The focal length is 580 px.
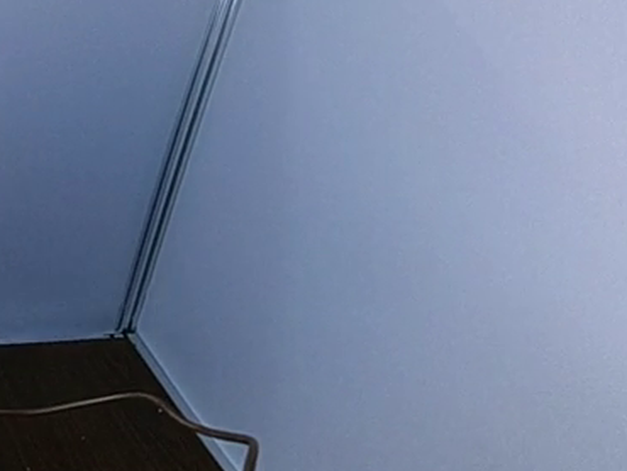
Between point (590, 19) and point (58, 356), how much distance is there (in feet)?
3.049

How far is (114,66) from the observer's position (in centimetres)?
84.2

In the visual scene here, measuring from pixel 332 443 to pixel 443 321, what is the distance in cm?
23.6

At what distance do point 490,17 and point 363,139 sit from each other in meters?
0.224

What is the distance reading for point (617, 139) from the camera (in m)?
0.505

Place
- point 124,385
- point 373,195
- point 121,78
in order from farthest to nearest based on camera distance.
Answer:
point 124,385, point 121,78, point 373,195

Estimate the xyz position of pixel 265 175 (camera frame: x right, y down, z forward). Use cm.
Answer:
(-7.1, -8.9, 85.1)

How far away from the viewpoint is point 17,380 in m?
0.810

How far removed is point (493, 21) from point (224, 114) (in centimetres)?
48.4

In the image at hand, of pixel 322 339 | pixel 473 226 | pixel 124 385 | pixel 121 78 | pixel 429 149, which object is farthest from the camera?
pixel 124 385

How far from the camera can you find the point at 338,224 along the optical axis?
2.463ft

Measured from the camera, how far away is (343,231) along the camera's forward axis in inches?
29.33

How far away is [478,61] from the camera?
609 mm

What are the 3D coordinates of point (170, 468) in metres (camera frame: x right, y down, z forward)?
(-0.207, 0.350, 0.794)

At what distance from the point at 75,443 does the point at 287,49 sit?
661 mm

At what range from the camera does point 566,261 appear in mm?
540

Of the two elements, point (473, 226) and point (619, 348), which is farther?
point (473, 226)

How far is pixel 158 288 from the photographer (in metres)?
1.048

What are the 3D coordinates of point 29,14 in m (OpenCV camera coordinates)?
(-0.396, -0.321, 0.709)

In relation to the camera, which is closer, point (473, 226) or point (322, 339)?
point (473, 226)

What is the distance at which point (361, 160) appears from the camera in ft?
2.387

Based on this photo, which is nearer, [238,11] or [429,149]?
[429,149]

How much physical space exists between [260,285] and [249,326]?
0.217ft
